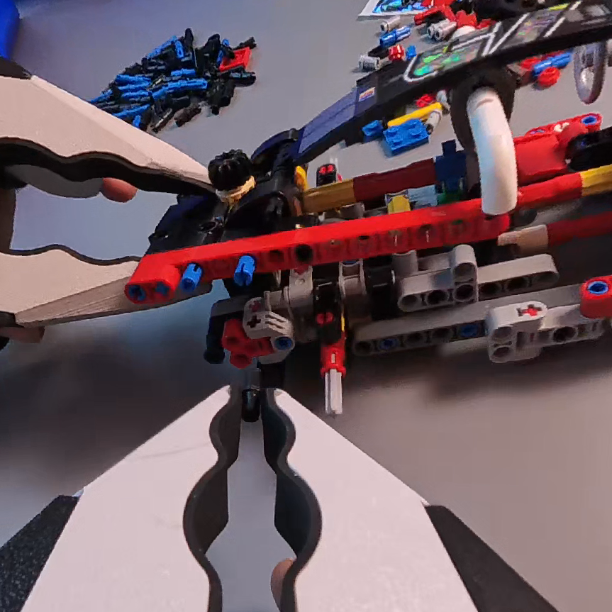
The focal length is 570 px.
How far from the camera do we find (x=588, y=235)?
0.193 meters

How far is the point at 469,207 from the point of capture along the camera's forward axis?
16.2cm

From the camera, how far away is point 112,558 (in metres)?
0.075

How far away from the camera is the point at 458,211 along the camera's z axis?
16.1cm

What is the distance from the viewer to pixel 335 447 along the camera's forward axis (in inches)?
4.21
